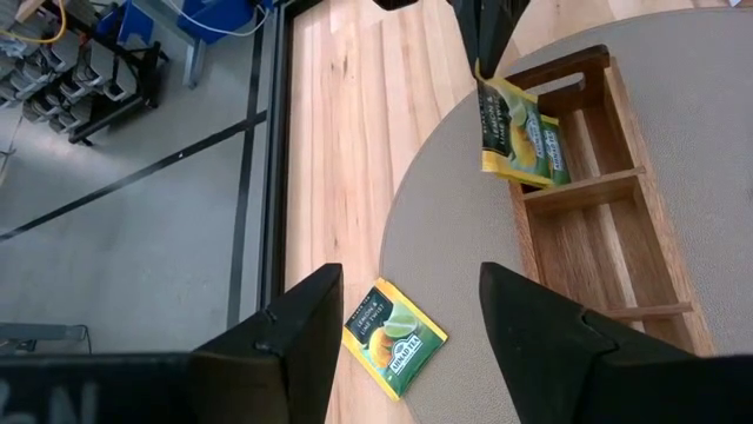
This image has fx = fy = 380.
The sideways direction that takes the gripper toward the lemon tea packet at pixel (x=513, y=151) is right.
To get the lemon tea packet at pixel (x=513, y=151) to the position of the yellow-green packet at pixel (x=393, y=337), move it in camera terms 7 centimeters to the left, 14 centimeters down and 6 centimeters forward.
